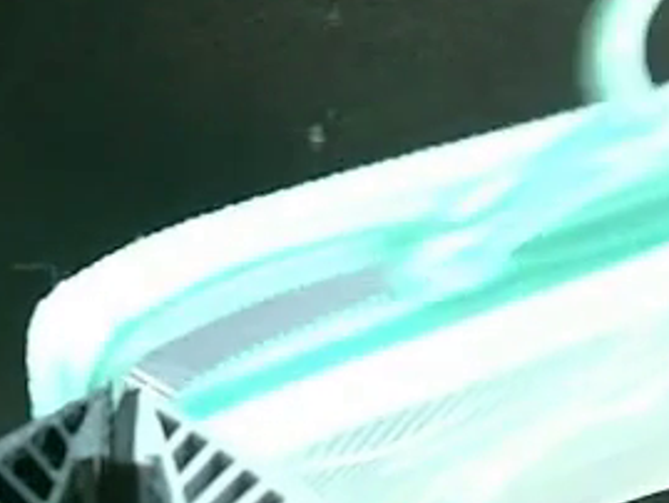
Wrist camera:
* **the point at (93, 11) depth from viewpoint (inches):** 10.5
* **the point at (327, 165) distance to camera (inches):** 10.8
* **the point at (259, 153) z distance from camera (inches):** 10.7
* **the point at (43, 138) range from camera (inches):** 10.3
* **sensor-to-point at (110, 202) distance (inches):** 10.4
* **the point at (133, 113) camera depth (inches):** 10.5
